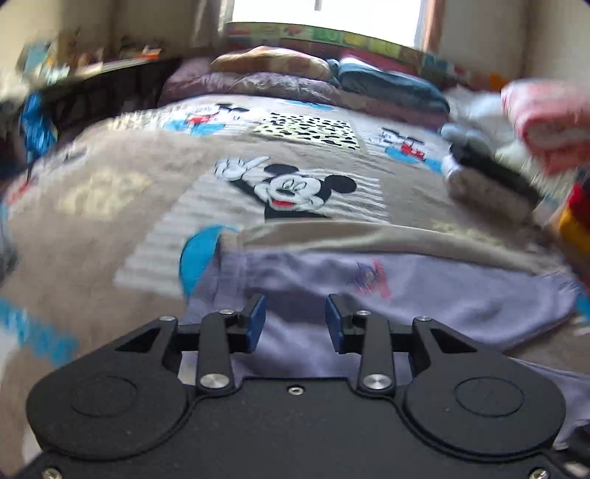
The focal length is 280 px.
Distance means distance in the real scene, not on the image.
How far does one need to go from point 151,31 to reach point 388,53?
1.541m

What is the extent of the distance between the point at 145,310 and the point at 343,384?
0.191 meters

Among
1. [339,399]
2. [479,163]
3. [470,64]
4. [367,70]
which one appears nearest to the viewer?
[339,399]

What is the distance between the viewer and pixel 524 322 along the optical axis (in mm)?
238

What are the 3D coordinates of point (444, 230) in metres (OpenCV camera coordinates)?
(0.225, -0.010, 0.379)

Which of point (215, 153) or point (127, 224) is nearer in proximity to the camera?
point (127, 224)

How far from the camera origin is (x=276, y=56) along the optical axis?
1.093 m

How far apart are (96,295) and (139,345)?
0.558 feet

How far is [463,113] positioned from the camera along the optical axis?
1108 mm

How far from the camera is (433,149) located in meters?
0.775

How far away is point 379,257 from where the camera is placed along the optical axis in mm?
293

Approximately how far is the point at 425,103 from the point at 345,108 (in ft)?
1.370

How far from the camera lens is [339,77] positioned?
1078 mm

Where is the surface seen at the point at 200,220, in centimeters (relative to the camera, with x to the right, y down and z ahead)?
(-11.0, -1.9, 30.1)

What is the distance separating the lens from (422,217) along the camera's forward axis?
39.6 centimetres

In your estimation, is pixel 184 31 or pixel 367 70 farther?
pixel 184 31

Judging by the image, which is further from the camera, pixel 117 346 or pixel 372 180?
pixel 372 180

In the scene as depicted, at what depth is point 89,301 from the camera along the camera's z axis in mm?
183

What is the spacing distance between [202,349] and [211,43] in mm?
1764

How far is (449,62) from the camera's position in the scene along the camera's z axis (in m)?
1.266

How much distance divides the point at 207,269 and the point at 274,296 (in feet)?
0.211

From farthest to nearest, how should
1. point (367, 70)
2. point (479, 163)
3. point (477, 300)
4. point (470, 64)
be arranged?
point (470, 64), point (367, 70), point (479, 163), point (477, 300)

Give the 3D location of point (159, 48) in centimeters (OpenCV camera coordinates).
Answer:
(-78.9, -107.8, 115.3)
